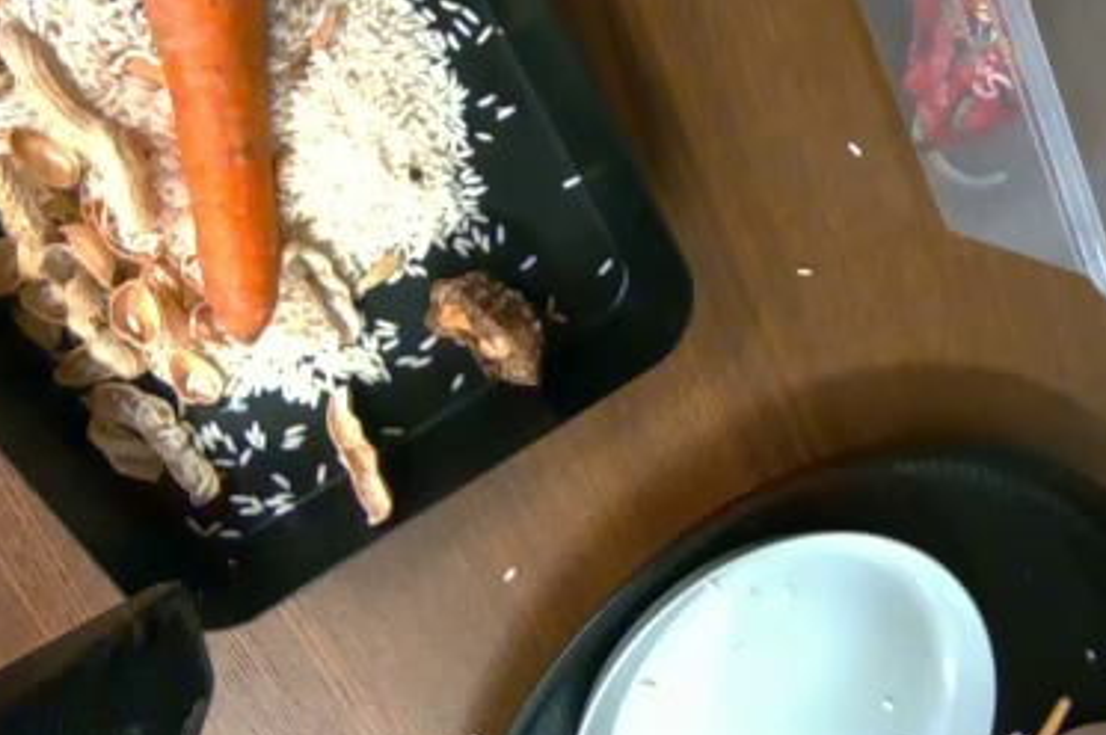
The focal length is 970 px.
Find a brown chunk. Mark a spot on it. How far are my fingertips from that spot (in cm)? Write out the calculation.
Where the fingertips would meet: at (672, 633), depth: about 9.5 cm
Brown chunk: at (484, 318), depth: about 30.7 cm
Forward = object depth - fingertip depth = 30.7 - 9.5 = 21.2 cm
Right of the fingertips: about -6.2 cm
Down from the fingertips: about -2.5 cm
Distance = sqrt(forward^2 + right^2 + down^2) = sqrt(21.2^2 + (-6.2)^2 + (-2.5)^2) = 22.2 cm
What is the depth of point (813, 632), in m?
0.39
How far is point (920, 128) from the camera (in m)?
0.36
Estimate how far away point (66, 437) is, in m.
0.28
